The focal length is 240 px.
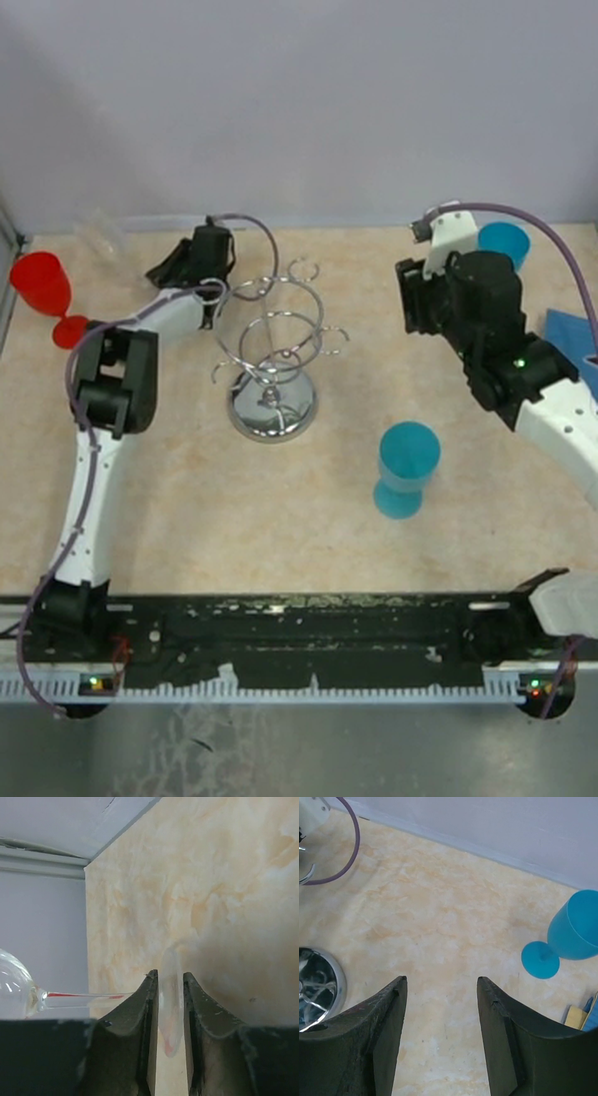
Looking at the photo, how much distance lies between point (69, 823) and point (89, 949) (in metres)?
0.169

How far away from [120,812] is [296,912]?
23.0cm

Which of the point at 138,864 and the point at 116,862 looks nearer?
the point at 138,864

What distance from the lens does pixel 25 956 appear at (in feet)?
1.323

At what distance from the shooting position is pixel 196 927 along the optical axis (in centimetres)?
15.1

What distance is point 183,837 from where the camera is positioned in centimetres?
16.0

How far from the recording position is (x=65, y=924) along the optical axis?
42.8 cm

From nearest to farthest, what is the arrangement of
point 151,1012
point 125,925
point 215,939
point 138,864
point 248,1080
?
point 248,1080
point 151,1012
point 215,939
point 138,864
point 125,925

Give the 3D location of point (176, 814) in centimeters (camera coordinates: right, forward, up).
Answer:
(1.8, 16.6, 9.2)

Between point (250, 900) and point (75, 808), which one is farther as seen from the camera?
point (75, 808)

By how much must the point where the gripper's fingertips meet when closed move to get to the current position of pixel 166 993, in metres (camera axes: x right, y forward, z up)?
(-0.002, 0.037, -0.017)

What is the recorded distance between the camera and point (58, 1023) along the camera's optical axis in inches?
1.41

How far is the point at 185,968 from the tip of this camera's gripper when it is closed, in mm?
18

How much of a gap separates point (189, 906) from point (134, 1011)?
0.090 m

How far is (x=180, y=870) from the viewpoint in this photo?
0.539 feet

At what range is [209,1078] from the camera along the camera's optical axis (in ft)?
0.190

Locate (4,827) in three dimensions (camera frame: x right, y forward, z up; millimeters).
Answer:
(-189, 332, 155)

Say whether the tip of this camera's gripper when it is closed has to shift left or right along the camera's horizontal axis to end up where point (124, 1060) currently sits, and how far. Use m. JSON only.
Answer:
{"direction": "left", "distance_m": 0.020}

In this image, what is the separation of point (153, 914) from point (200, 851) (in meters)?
0.068

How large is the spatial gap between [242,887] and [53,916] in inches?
14.36

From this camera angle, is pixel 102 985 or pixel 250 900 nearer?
pixel 250 900

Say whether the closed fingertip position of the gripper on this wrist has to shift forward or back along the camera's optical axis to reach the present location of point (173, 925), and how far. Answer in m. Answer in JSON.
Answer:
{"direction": "forward", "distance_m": 0.026}

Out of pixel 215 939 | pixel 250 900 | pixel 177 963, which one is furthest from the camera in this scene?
pixel 177 963

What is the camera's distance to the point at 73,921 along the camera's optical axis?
1.423 ft

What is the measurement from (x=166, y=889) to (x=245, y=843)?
7.4 centimetres

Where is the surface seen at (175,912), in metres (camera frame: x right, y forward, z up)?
(0.018, 0.171, 0.024)

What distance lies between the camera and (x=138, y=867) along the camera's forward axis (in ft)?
0.719
